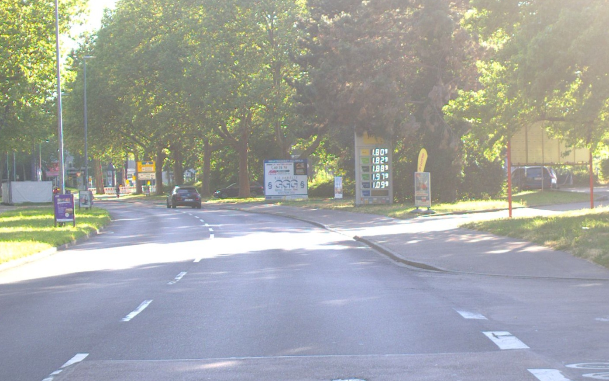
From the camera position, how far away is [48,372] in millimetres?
12309

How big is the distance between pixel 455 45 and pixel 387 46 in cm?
288

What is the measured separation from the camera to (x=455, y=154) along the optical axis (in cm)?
6514

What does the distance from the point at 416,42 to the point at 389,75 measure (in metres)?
7.99

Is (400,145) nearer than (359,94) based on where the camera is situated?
No

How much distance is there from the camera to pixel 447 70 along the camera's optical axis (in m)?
65.5

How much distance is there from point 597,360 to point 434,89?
5343 cm

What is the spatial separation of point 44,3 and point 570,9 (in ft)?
139

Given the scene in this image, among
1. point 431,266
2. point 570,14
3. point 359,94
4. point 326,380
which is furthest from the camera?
point 359,94

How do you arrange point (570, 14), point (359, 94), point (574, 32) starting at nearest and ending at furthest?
point (574, 32)
point (570, 14)
point (359, 94)

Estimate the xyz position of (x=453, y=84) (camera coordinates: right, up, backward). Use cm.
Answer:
(623, 439, -6229)

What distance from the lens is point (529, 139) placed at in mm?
45106

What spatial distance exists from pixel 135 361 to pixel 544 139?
34.1 m

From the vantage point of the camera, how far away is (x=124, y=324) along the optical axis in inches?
640

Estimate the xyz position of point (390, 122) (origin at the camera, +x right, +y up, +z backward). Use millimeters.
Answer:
(4129, 3234, -71490)

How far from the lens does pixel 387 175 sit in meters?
71.6

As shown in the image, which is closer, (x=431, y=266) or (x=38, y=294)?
(x=38, y=294)

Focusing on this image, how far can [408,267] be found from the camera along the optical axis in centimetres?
2627

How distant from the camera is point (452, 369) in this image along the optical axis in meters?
11.9

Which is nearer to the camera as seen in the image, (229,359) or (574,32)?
(229,359)

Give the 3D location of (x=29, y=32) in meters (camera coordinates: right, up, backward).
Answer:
(-12.91, 7.37, -70.38)

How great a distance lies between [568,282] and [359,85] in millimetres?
43598

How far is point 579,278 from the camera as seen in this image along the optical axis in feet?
76.1
